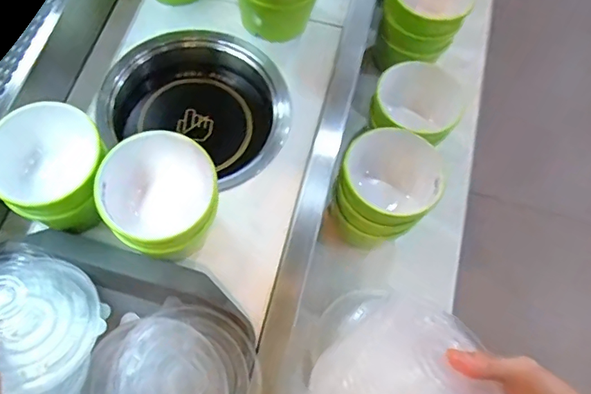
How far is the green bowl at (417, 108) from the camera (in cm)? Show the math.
Edges: (375, 88), (464, 113)
True size ≈ 12.1 cm
Size in the image = √((464 - 375)² + (113 - 88)²) = 92 px
Focal length ≈ 500 px
Depth = focal length · true size / size in the image = 500 · 12.1 / 92 = 65.8 cm
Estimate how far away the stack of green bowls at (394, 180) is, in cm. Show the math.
Edges: (374, 128), (374, 246)
True size ≈ 14.5 cm
Size in the image = 246 - 128 = 118 px
Depth = focal length · true size / size in the image = 500 · 14.5 / 118 = 61.4 cm
